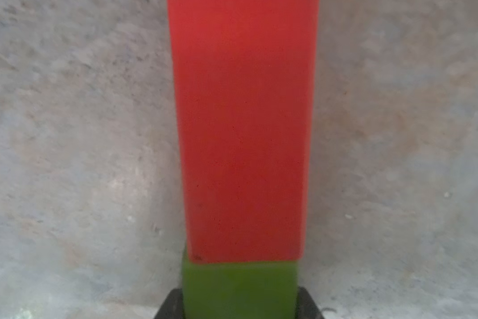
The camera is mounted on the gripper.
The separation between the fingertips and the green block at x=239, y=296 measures 1.7 cm.
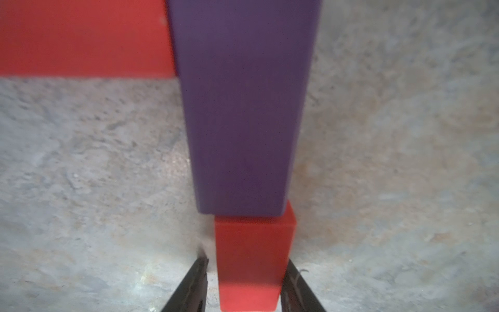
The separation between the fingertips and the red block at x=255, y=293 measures 1.4 cm.
